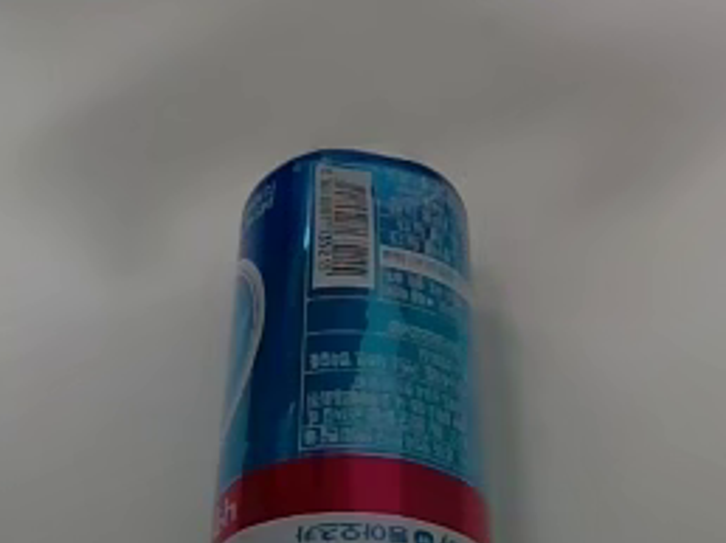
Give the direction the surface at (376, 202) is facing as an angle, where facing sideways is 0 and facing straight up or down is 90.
72 degrees

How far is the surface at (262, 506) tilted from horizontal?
30 degrees

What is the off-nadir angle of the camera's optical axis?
39 degrees

